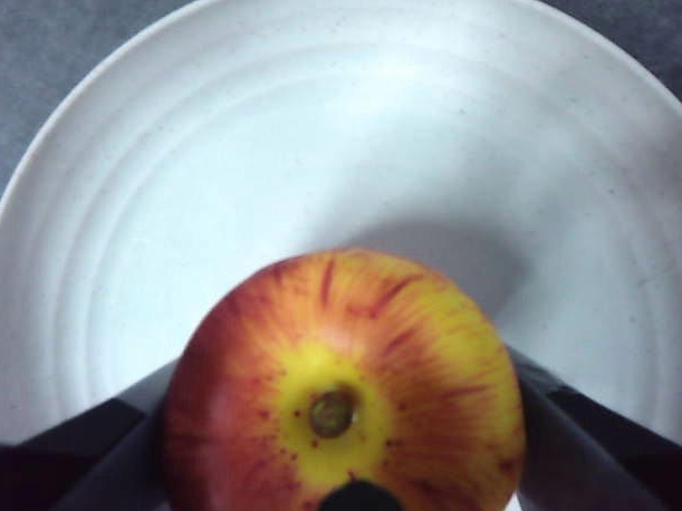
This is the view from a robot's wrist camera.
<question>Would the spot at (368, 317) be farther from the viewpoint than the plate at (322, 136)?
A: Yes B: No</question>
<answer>B</answer>
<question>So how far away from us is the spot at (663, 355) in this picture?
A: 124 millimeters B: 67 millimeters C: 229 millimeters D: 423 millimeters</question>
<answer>A</answer>
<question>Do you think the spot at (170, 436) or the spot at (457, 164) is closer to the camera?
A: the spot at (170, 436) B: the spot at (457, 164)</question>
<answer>A</answer>
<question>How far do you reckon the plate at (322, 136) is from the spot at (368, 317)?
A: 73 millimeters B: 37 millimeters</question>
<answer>A</answer>
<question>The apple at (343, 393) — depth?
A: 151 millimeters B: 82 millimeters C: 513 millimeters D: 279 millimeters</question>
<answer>B</answer>
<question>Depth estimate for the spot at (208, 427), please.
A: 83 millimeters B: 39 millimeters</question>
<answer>A</answer>
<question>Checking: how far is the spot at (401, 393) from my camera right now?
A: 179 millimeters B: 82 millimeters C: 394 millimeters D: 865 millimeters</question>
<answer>B</answer>
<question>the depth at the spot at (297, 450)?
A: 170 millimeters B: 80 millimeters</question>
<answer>B</answer>
